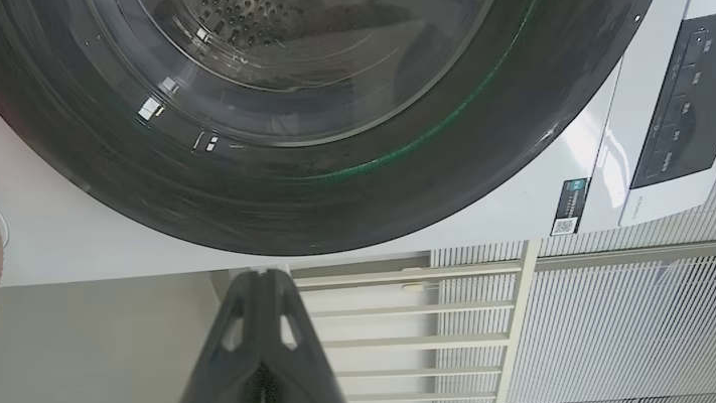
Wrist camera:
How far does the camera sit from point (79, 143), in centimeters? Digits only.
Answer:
34.2
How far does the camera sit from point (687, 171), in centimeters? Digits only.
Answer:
49.5
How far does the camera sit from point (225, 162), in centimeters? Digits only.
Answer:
38.7
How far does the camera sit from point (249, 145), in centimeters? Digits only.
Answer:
39.3
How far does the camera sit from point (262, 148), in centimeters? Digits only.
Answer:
39.5
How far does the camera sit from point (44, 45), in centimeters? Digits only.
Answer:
30.4
